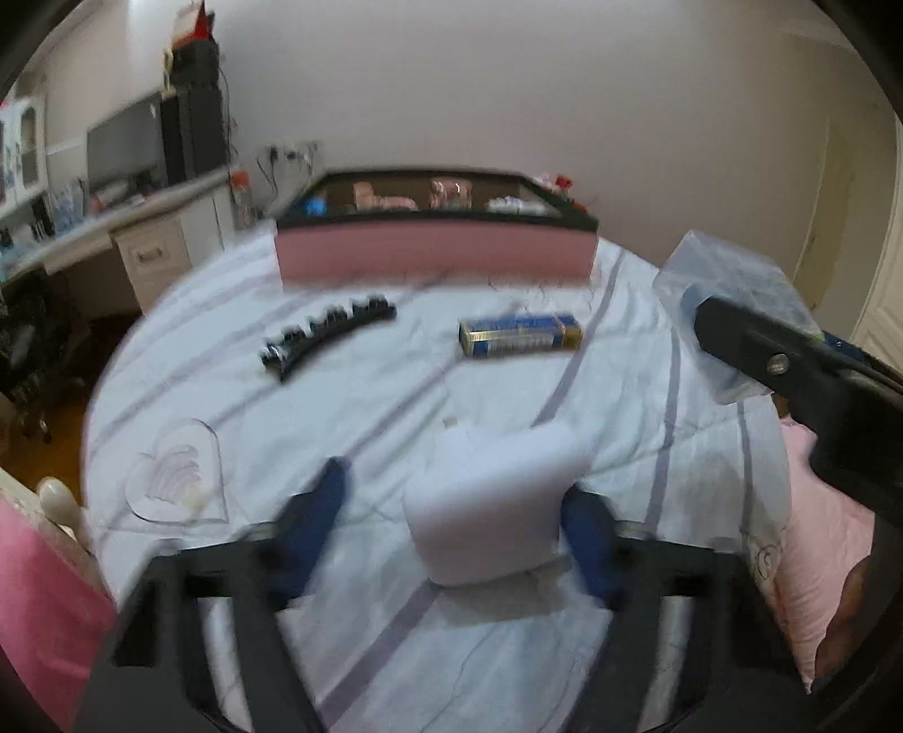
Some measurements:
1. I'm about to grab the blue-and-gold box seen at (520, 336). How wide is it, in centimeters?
Somewhere near 2.6 cm.
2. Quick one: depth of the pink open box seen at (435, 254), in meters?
It's roughly 0.272 m from the lens.
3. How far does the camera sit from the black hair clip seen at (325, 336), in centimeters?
Close to 20.0 cm.
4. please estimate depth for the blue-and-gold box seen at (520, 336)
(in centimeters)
It's 20.5 cm away.
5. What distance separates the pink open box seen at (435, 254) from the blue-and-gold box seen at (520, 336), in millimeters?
They're about 112 mm apart.
